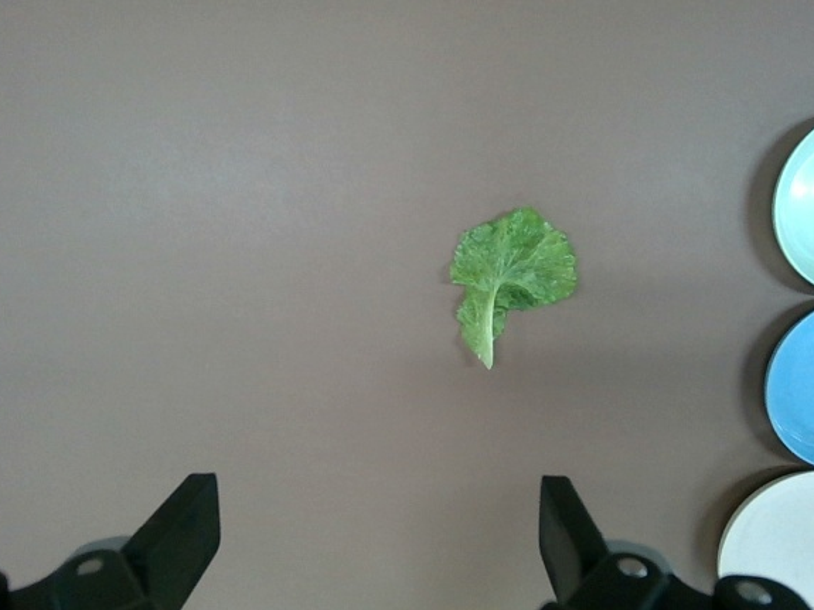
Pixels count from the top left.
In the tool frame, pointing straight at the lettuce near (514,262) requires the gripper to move up.
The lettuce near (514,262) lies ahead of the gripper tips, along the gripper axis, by 0.429 m.
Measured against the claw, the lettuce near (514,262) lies right.
